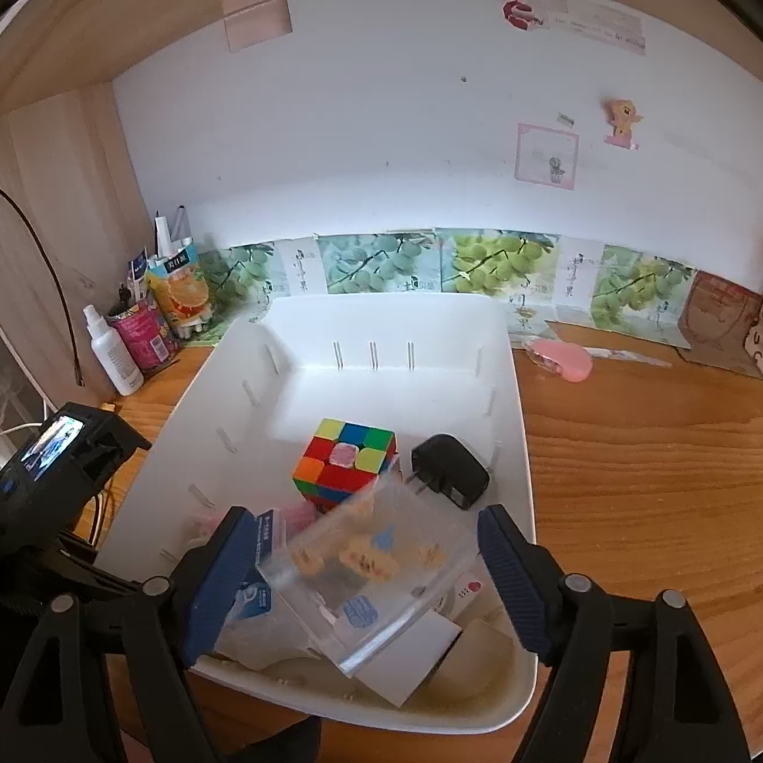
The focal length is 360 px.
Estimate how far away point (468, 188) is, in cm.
34.5
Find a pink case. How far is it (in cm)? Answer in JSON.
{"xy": [563, 361], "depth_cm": 33.5}
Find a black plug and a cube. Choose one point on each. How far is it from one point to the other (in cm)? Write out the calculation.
Black plug: at (448, 479), depth ≈ 25.3 cm
Cube: at (345, 464), depth ≈ 23.4 cm
Offset across the image ≈ 7.4 cm
Depth offset = 25.3 − 23.4 = 1.9 cm
Total distance = √(offset across the image² + depth offset²) = √(7.4² + 1.9²) = 7.6 cm
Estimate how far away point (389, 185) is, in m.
0.363
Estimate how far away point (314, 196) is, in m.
0.389
